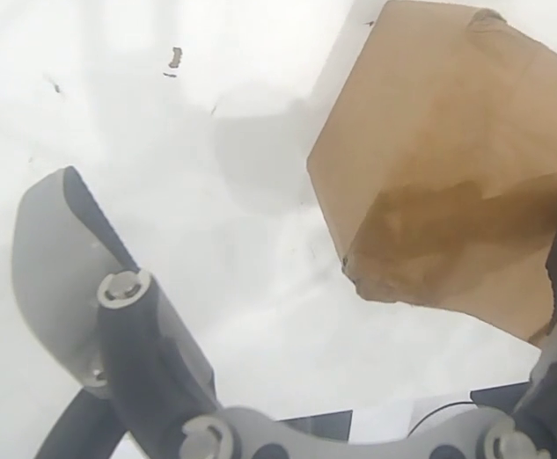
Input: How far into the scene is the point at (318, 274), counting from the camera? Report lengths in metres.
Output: Approx. 0.222 m
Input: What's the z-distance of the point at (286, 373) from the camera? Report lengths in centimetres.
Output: Approx. 25.5 cm
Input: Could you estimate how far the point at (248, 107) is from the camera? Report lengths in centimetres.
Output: Approx. 17.5 cm
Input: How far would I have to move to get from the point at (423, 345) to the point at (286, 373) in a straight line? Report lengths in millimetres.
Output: Approx. 83 mm
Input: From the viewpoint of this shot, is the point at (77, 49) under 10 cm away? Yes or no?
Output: No
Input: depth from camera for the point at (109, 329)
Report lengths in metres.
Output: Approx. 0.079 m
